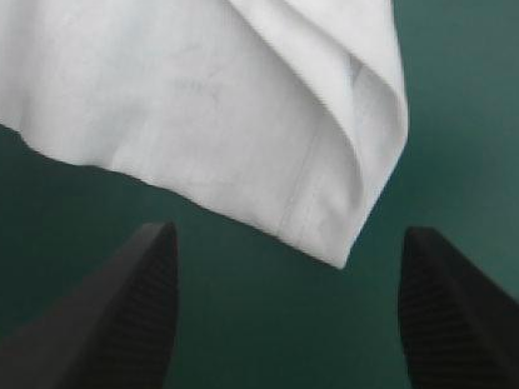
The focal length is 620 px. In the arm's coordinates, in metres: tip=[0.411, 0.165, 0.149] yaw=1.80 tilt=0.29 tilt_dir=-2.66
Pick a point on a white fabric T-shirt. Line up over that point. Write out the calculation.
White fabric T-shirt: at (164, 5)
Going straight down, the gripper lands at: (300, 205)
Offset right in the picture ≈ -0.040 m
Offset up in the picture ≈ 0.056 m
Picture right, in the arm's axes = (cos(yaw), sin(yaw)) = (cos(1.80), sin(1.80)) = (-0.227, 0.974)
Picture up, in the arm's axes = (-sin(yaw), cos(yaw)) = (-0.974, -0.227)
Move = offset right × picture right + offset up × picture up = -0.040 × (-0.227, 0.974) + 0.056 × (-0.974, -0.227) = (-0.045, -0.052) m
New position = tip + move = (0.411, 0.165) + (-0.045, -0.052) = (0.366, 0.113) m
Distance to move = √((-0.045)² + (-0.052)²) = 0.069 m
Lined up before the move (within 0.02 m)? 0.069 ≥ 0.02, so no
